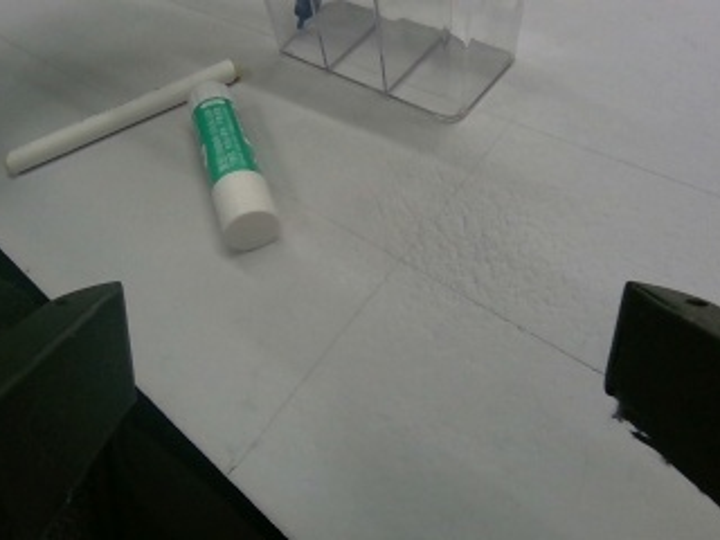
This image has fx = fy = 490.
Seen from the reverse side of a transparent slide of this photo, which side of the glue stick at pixel 241,201 is the white stick at pixel 64,140 on: right or left?
1. right 2. left
1

If the glue stick at pixel 241,201 were shoved sideways into the white stick at pixel 64,140, which side of the glue stick at pixel 241,201 would take the hit, right or left, as the camera sees it?
1. left 2. right
1

